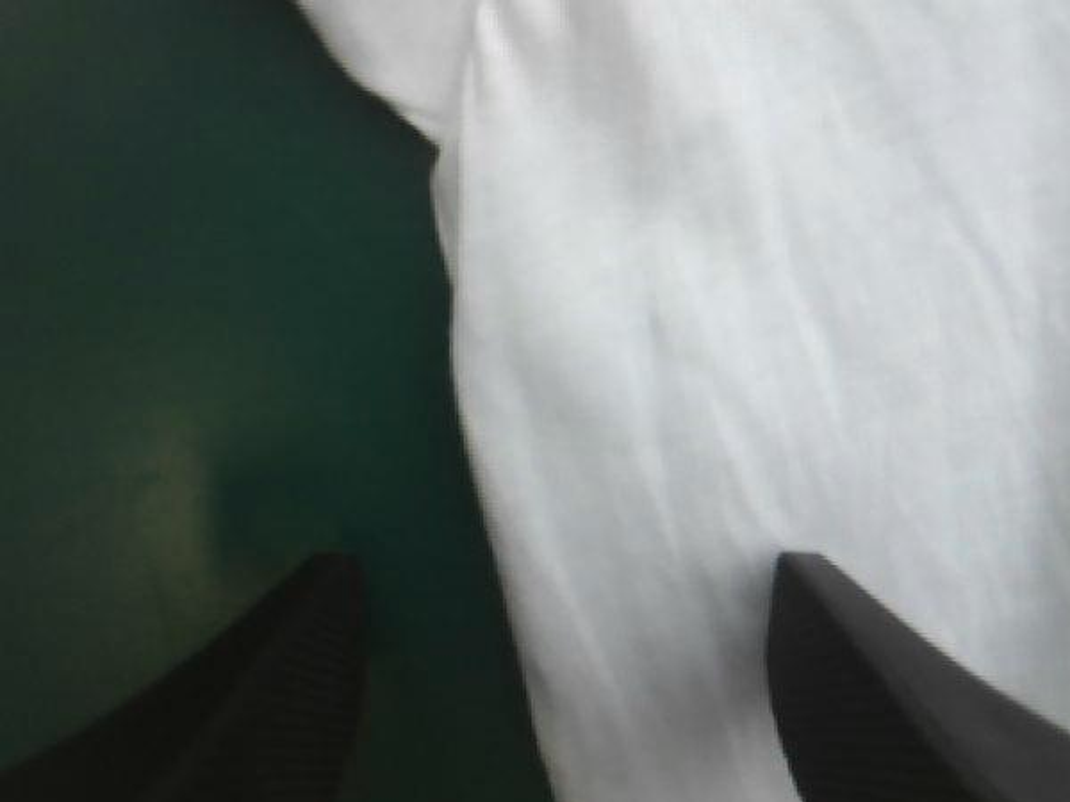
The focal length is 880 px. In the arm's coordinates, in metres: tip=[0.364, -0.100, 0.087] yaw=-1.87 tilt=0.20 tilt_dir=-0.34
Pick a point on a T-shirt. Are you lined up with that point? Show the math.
T-shirt: at (794, 259)
Spot straight below the gripper: (574, 611)
Offset right in the picture: about 0.032 m
Offset up in the picture: about 0.046 m
Picture right, in the arm's axes = (cos(yaw), sin(yaw)) = (cos(-1.87), sin(-1.87)) = (-0.295, -0.956)
Picture up, in the arm's axes = (-sin(yaw), cos(yaw)) = (0.956, -0.295)
Move = offset right * picture right + offset up * picture up = 0.032 * (-0.295, -0.956) + 0.046 * (0.956, -0.295) = (0.035, -0.044) m
New position = tip + move = (0.364, -0.100) + (0.035, -0.044) = (0.399, -0.144) m
Length of the move = sqrt(0.035^2 + (-0.044)^2) = 0.056 m
Lined up (within 0.02 m)? 0.056 >= 0.02, so no
